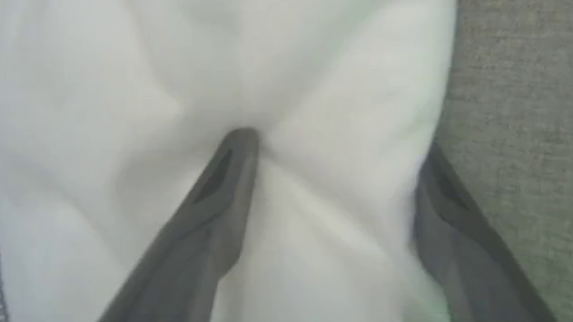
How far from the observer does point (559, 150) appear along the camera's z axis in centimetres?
7.9

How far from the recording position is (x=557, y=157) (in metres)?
0.080

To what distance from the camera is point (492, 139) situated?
0.282 ft

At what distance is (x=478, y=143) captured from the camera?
0.287ft

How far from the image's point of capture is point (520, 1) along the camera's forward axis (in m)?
0.083

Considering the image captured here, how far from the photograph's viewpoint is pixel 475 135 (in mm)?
88

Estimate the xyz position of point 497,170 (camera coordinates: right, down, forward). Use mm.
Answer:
(41, 2, 85)

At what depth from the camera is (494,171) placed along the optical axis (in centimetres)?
8.6

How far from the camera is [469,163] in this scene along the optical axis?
8.8 cm

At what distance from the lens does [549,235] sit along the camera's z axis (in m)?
0.079
